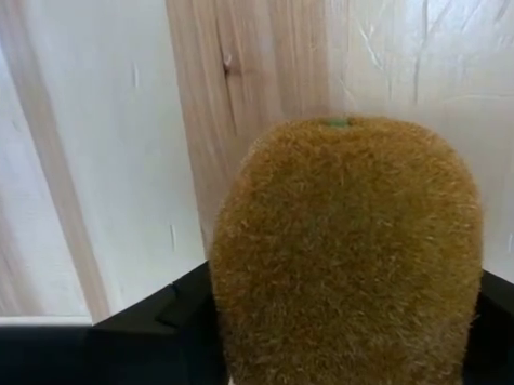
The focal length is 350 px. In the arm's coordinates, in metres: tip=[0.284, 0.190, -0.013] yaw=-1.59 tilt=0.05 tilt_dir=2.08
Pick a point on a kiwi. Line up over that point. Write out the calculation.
Kiwi: at (345, 254)
Going straight down, the gripper lands at: (334, 256)
Error right in the image: about 0.000 m
Error up in the image: about 0.023 m
Image right, in the arm's axes = (cos(yaw), sin(yaw)) = (cos(-1.59), sin(-1.59)) = (-0.019, -1.000)
Image up, in the arm's axes = (-sin(yaw), cos(yaw)) = (1.000, -0.019)
Move = error right * image right + error up * image up = 0.000 * (-0.019, -1.000) + 0.023 * (1.000, -0.019) = (0.023, 0.000) m
Target = tip + move = (0.284, 0.190) + (0.023, 0.000) = (0.307, 0.190) m
Distance to move = sqrt(0.023^2 + 0.000^2) = 0.023 m
Lined up to begin with (within 0.02 m)? 0.023 >= 0.02, so no
